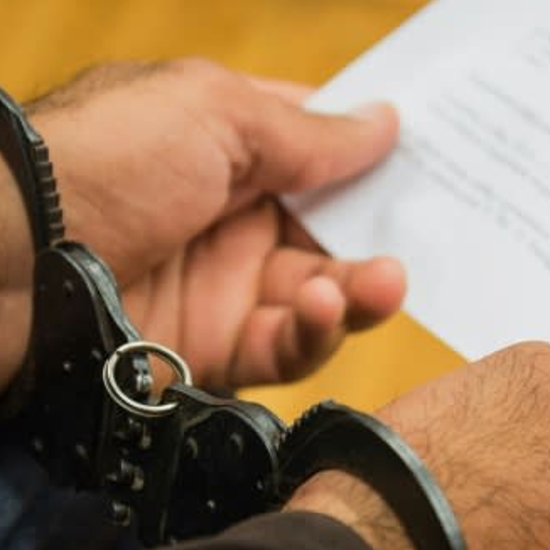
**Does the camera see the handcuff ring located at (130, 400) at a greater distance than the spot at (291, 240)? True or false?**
False

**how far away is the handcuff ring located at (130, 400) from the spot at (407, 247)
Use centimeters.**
12.6 cm

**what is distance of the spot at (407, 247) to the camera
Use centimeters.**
61.3 cm

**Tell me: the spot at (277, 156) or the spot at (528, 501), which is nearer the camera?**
The spot at (528, 501)

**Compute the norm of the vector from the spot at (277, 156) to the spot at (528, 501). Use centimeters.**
18.3 cm

